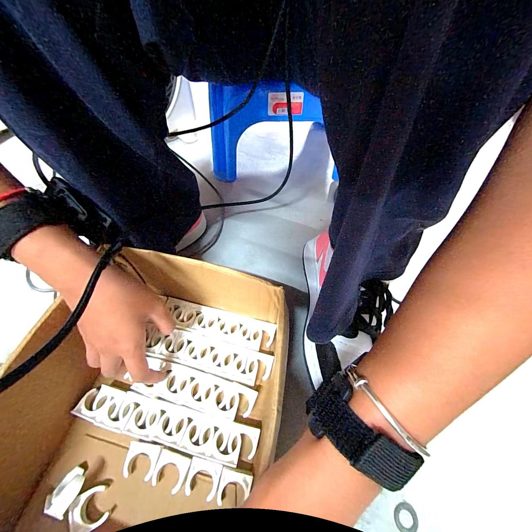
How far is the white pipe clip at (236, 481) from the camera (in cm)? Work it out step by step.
Edges: (235, 468), (235, 506)
Physical size ≈ 3.9 cm
Size in the image = 506 - 468 = 38 px
Focal length ≈ 250 px
Depth = focal length × physical size / size in the image = 250 × 3.9 / 38 = 25.7 cm
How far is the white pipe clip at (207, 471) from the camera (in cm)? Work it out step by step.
Edges: (216, 463), (206, 501)
Physical size ≈ 4.1 cm
Size in the image = √((216 - 206)² + (501 - 463)²) = 39 px
Depth = focal length × physical size / size in the image = 250 × 4.1 / 39 = 26.3 cm
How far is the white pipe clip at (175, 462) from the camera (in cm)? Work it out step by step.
Edges: (185, 456), (171, 494)
Physical size ≈ 4.3 cm
Size in the image = √((185 - 171)² + (494 - 456)²) = 40 px
Depth = focal length × physical size / size in the image = 250 × 4.3 / 40 = 26.9 cm
